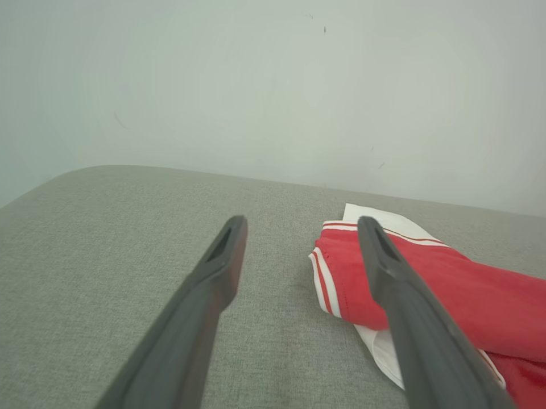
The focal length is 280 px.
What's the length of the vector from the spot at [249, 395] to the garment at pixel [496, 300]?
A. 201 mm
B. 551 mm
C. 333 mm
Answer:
A
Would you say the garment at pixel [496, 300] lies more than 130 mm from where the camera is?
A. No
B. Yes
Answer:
B
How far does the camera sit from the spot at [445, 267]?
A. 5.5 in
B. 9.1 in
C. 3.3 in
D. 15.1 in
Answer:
B
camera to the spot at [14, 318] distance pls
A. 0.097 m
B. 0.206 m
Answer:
B
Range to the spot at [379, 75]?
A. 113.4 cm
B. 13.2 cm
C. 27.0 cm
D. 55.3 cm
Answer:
D
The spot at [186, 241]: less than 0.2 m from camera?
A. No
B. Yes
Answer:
A
